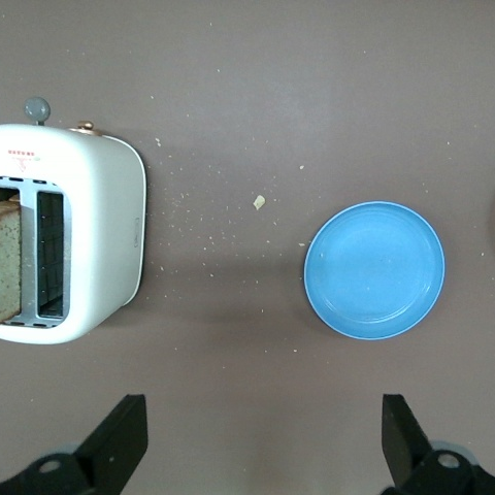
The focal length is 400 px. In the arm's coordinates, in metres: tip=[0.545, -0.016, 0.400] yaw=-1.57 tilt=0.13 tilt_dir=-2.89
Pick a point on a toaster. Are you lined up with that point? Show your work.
Toaster: at (77, 179)
Going straight down, the gripper lands at: (274, 235)
Gap right in the picture: about -0.185 m
Gap up in the picture: about 0.087 m
Picture right, in the arm's axes = (cos(yaw), sin(yaw)) = (cos(-1.57), sin(-1.57)) = (0.001, -1.000)
Picture up, in the arm's axes = (-sin(yaw), cos(yaw)) = (1.000, 0.001)
Move = gap right * picture right + gap up * picture up = -0.185 * (0.001, -1.000) + 0.087 * (1.000, 0.001) = (0.087, 0.185) m
Goal = tip + move = (0.545, -0.016) + (0.087, 0.185) = (0.632, 0.169) m
Length of the move = sqrt(0.087^2 + 0.185^2) = 0.204 m
Lined up (within 0.02 m)? 0.204 >= 0.02, so no
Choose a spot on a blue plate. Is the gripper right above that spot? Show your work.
Blue plate: at (373, 268)
Going straight down, the gripper lands at: (274, 235)
Gap right in the picture: about 0.142 m
Gap up in the picture: about -0.052 m
Picture right, in the arm's axes = (cos(yaw), sin(yaw)) = (cos(-1.57), sin(-1.57)) = (0.001, -1.000)
Picture up, in the arm's axes = (-sin(yaw), cos(yaw)) = (1.000, 0.001)
Move = gap right * picture right + gap up * picture up = 0.142 * (0.001, -1.000) + (-0.052) * (1.000, 0.001) = (-0.052, -0.142) m
Goal = tip + move = (0.545, -0.016) + (-0.052, -0.142) = (0.493, -0.158) m
Length of the move = sqrt((-0.052)^2 + (-0.142)^2) = 0.151 m
Lined up (within 0.02 m)? 0.151 >= 0.02, so no
